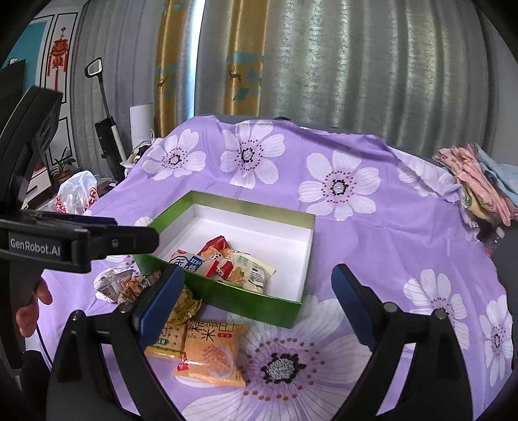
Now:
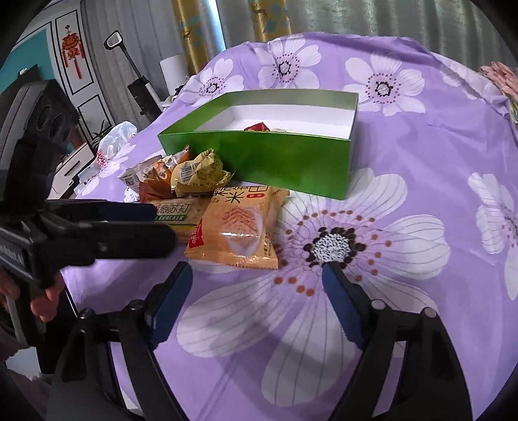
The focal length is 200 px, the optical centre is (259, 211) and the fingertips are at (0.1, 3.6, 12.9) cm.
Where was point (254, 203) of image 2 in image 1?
[224, 343]
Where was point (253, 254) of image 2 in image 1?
[227, 379]
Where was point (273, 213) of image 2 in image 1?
[237, 344]
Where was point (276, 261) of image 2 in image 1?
[243, 383]
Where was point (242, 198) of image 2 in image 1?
[215, 336]
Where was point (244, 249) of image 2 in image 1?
[220, 376]
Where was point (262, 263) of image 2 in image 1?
[234, 383]
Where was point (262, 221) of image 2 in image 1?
[232, 359]
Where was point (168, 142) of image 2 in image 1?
[141, 261]
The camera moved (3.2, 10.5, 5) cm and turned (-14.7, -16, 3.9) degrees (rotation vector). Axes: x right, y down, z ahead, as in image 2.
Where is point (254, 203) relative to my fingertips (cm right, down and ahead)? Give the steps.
Same point in image 1: (224, 343)
Lens distortion: too large to triangulate
Depth ≈ 17.4 cm
Right of the camera = (x − centre x) × depth ÷ focal length = (254 − 259) × 17.4 ÷ 200 = -0.4 cm
Down from the camera = (y − centre y) × depth ÷ focal length = (203 − 211) × 17.4 ÷ 200 = -0.7 cm
From the fingertips = (right, down, depth) − fingertips = (-0.4, -0.7, 17.4) − (0.1, 3.6, 12.9) = (-0.5, -4.3, 4.5) cm
Between the fingers? no
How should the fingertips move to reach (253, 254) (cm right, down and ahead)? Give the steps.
Same point in image 1: (227, 379)
Lens distortion: too large to triangulate
Depth ≈ 15.3 cm
Right of the camera = (x − centre x) × depth ÷ focal length = (253 − 259) × 15.3 ÷ 200 = -0.5 cm
Down from the camera = (y − centre y) × depth ÷ focal length = (254 − 211) × 15.3 ÷ 200 = 3.3 cm
From the fingertips = (right, down, depth) − fingertips = (-0.5, 3.3, 15.3) − (0.1, 3.6, 12.9) = (-0.6, -0.3, 2.4) cm
Between the fingers? no
